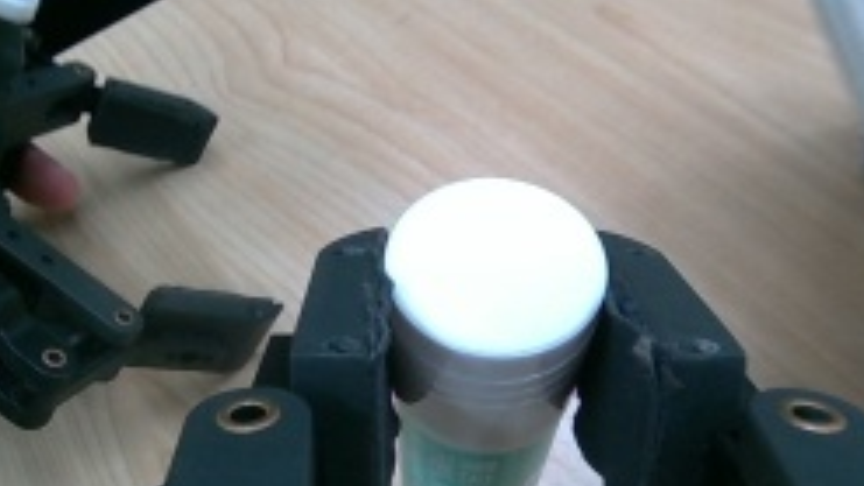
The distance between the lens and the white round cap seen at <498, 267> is 3.6 in.
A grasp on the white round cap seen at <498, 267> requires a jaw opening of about 1.0 in.
